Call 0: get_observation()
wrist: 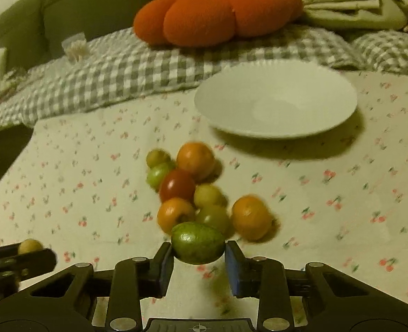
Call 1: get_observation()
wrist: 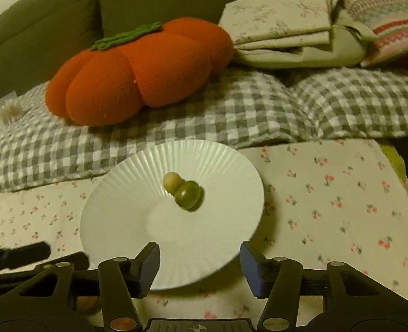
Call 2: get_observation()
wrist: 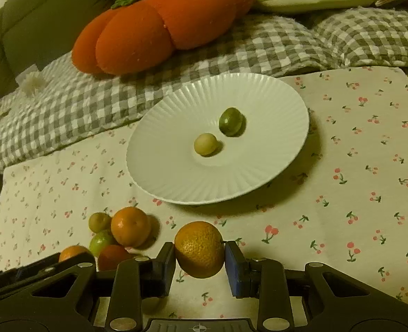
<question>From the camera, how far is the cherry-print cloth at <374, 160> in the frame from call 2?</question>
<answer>233 mm</answer>
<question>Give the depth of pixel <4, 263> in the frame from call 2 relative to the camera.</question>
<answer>308 mm</answer>
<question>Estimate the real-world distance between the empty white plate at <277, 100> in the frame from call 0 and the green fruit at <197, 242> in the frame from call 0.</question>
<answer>285 mm</answer>
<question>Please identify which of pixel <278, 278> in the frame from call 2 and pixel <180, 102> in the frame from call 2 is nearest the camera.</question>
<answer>Pixel <278, 278> in the frame from call 2</answer>
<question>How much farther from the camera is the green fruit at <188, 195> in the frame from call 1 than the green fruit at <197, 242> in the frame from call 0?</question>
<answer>169 mm</answer>
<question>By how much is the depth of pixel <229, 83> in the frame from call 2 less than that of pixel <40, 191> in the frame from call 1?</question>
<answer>59 mm</answer>
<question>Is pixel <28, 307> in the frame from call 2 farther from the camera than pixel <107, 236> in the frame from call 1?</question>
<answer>No</answer>
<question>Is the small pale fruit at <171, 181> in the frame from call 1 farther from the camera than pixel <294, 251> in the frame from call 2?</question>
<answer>Yes</answer>
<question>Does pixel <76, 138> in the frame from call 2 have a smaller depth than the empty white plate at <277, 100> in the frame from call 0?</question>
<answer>No</answer>
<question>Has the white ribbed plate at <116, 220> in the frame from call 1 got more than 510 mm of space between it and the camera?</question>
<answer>No</answer>
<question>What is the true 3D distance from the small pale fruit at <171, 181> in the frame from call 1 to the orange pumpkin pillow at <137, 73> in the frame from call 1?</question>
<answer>166 mm</answer>
